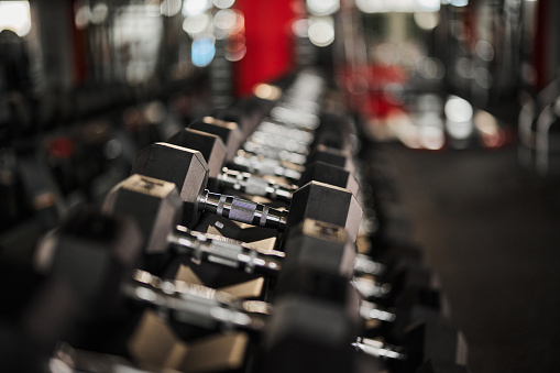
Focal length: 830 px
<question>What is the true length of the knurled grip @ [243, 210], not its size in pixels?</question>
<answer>About 11.5 centimetres.</answer>
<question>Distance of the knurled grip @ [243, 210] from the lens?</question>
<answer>About 109.4 centimetres.</answer>
